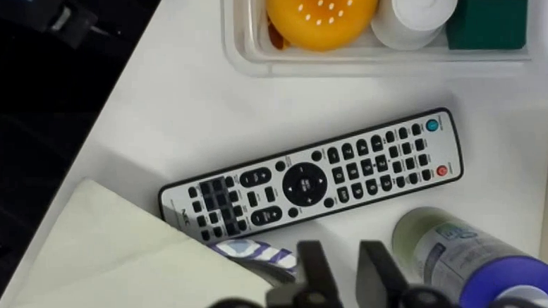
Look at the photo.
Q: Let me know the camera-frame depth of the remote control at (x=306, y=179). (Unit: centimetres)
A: 36.2 centimetres.
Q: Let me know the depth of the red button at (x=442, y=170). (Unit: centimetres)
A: 36.0 centimetres.
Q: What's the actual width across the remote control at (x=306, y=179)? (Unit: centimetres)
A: 5.0 centimetres.
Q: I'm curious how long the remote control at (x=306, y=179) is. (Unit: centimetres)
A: 20.9 centimetres.
